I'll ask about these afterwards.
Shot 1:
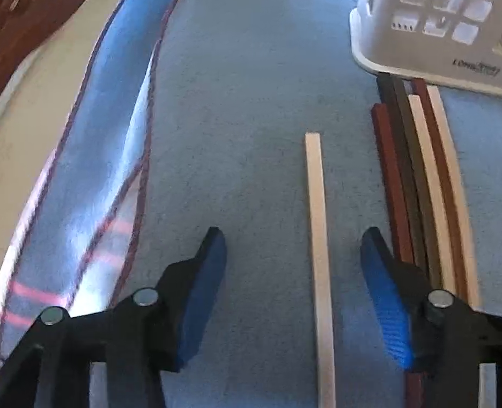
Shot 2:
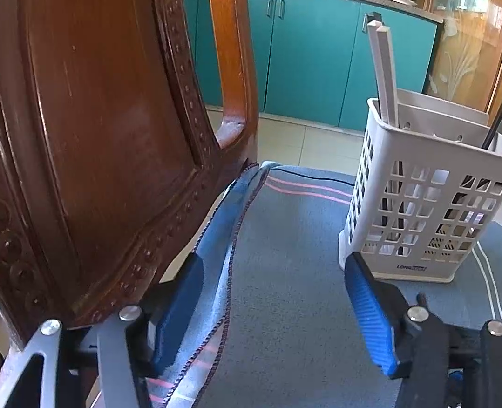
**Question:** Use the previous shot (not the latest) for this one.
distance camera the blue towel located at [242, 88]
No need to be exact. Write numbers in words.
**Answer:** fifteen centimetres

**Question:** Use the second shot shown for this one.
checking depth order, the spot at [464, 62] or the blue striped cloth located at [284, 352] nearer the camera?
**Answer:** the blue striped cloth located at [284, 352]

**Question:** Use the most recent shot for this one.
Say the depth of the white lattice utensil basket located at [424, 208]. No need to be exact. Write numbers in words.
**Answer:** twenty centimetres

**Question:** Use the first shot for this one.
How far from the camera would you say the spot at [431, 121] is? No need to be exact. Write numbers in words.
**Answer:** fourteen centimetres

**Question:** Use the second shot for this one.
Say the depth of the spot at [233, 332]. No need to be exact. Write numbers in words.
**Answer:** twenty-one centimetres

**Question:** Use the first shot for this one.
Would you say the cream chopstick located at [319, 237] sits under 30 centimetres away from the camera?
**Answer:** yes

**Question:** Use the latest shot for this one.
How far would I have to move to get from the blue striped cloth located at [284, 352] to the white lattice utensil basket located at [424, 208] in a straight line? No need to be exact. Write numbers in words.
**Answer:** sixteen centimetres

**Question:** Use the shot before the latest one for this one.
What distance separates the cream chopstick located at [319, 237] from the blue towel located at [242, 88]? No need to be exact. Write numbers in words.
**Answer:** eight centimetres

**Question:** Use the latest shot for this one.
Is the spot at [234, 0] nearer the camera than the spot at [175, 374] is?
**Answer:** no

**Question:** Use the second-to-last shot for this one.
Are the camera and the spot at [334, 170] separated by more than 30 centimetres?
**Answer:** no

